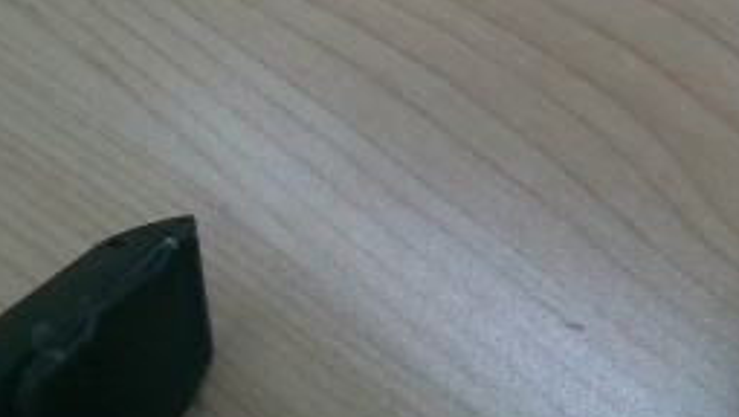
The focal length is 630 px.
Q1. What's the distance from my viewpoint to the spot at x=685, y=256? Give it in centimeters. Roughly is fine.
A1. 10cm.

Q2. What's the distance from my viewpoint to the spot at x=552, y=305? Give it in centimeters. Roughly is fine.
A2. 10cm.

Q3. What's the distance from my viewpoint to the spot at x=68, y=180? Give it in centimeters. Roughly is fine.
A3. 12cm.

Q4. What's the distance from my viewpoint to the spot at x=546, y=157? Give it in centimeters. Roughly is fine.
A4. 11cm.

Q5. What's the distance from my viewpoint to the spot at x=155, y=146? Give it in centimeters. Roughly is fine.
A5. 12cm.

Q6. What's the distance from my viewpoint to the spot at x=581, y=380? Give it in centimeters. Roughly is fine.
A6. 9cm.

